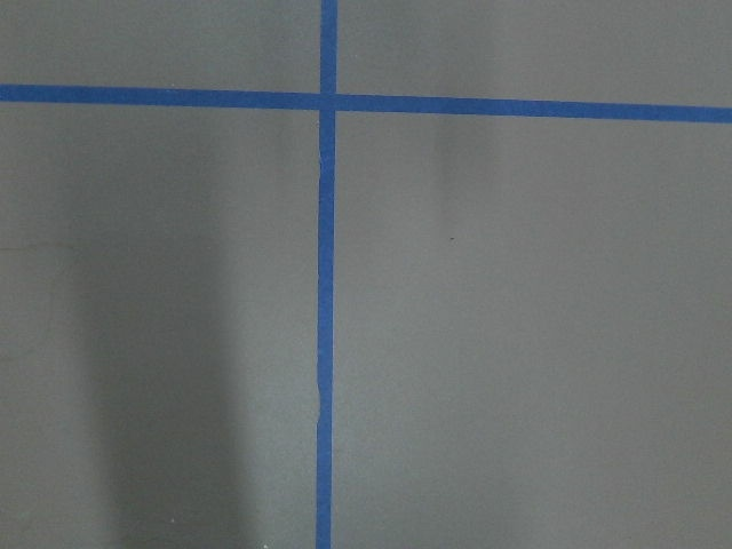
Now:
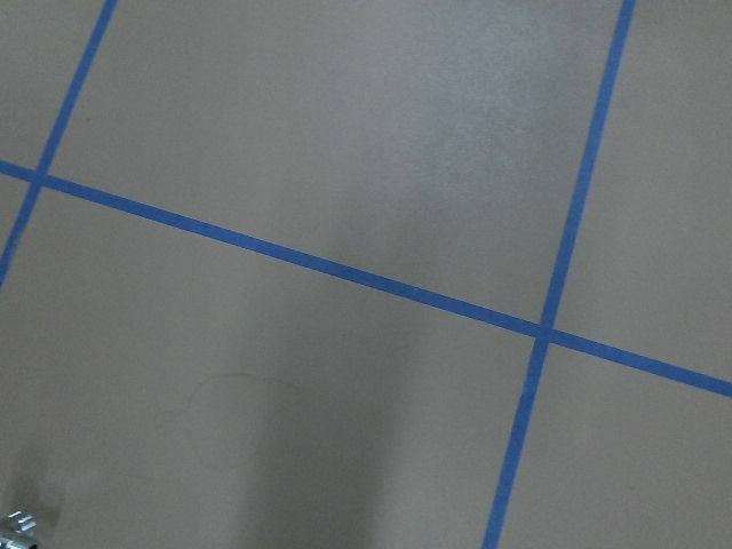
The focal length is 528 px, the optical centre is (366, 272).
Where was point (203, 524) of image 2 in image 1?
[25, 415]
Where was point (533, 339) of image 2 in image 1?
[317, 112]
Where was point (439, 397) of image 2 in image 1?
[233, 206]
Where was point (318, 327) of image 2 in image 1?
[69, 169]
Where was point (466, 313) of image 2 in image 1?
[234, 104]
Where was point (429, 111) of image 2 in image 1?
out of view
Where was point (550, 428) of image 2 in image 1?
[359, 203]
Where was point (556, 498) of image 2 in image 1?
[381, 271]
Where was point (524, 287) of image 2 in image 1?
[291, 54]
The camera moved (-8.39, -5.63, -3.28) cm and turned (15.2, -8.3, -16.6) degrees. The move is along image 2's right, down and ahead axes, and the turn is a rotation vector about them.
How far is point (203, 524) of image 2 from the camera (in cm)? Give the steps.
Match in image 1: (25, 415)
Lens distortion: small
Without the rotation = (25, 415) rotated by (-15.2, 8.3, 16.6) degrees = (56, 460)
Disparity in x = 56 - 203 = -147 px
Pixels from centre = 56 - 366 = -310 px
Depth = (focal length · move right - pixels from centre · move ahead) / disparity = (528 · (-8.39) - (-310) · (-3.28)) / (-147) = (-4429.92 - 1016.8) / (-147) = -5446.72 / (-147) = 37.1 cm
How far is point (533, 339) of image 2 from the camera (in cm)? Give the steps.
Match in image 1: (317, 112)
Lens distortion: small
Without the rotation = (317, 112) rotated by (-15.2, 8.3, 16.6) degrees = (420, 259)
Disparity in x = 420 - 533 = -113 px
Pixels from centre = 420 - 366 = 54 px
Depth = (focal length · move right - pixels from centre · move ahead) / disparity = (528 · (-8.39) - 54 · (-3.28)) / (-113) = (-4429.92 - (-177.12)) / (-113) = -4252.8 / (-113) = 37.6 cm
